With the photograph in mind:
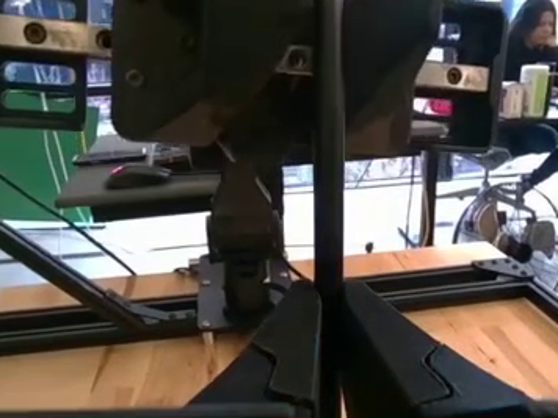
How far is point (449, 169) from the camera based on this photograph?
3.330 metres

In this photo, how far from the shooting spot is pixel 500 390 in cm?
6.2

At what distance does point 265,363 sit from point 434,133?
0.153 meters

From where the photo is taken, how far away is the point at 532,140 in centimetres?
292.5

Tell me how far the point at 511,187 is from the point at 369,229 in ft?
3.143

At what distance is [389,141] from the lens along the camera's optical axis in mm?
151

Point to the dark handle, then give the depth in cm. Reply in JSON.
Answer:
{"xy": [325, 251], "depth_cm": 10.3}

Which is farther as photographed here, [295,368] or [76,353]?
[76,353]

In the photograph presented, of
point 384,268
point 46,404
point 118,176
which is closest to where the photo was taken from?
point 46,404

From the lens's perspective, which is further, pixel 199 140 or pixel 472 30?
pixel 472 30

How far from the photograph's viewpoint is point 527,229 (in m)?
2.053

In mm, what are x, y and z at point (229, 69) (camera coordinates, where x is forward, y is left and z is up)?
(115, 11, 31)

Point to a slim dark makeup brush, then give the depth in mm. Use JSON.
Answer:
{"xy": [325, 119], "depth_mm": 106}

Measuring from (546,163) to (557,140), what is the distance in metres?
0.219

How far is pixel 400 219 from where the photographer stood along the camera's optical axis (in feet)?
10.144

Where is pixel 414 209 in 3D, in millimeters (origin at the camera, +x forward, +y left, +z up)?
(3099, -828, -1)

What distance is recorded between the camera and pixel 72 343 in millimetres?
593

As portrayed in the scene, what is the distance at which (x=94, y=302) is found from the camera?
588 millimetres

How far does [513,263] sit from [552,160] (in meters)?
2.726
